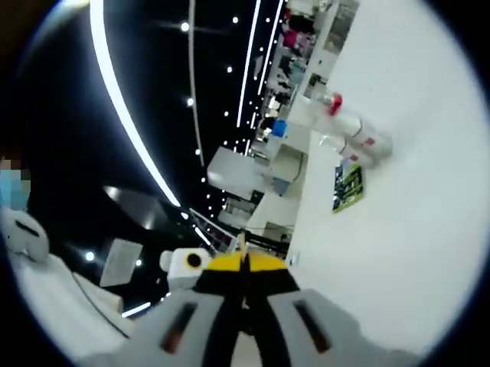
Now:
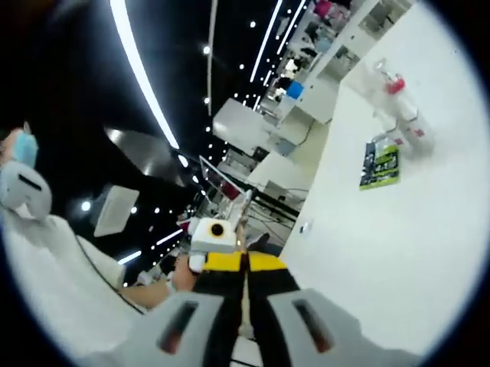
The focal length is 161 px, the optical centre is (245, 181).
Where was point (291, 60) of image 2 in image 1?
[272, 98]
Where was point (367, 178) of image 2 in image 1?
[339, 201]
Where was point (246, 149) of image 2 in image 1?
[243, 194]
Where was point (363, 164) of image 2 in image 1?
[334, 188]
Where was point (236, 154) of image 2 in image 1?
[235, 201]
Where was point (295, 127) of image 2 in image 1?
[286, 164]
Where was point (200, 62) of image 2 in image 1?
[186, 115]
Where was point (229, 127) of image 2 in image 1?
[223, 175]
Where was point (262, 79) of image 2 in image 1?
[248, 122]
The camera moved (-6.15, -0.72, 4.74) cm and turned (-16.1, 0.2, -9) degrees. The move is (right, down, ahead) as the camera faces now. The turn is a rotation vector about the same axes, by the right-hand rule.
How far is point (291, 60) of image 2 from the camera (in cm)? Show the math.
Same point in image 1: (272, 98)
Lens distortion: too large to triangulate
Estimated depth ≈ 400.9 cm
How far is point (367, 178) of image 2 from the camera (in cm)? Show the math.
Same point in image 1: (339, 201)
Lens distortion: too large to triangulate
Estimated depth ≈ 28.7 cm
